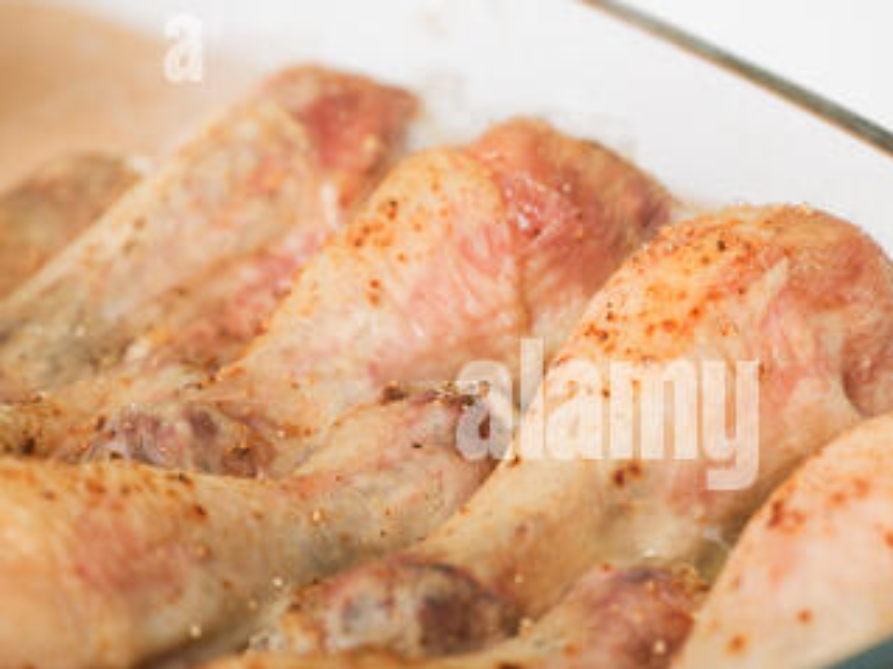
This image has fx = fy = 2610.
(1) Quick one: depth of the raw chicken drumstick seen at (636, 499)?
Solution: 44.7 centimetres
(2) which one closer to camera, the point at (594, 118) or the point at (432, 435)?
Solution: The point at (432, 435)
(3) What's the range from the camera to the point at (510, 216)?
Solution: 50.3 centimetres
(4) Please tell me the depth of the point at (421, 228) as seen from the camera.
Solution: 50.6 centimetres
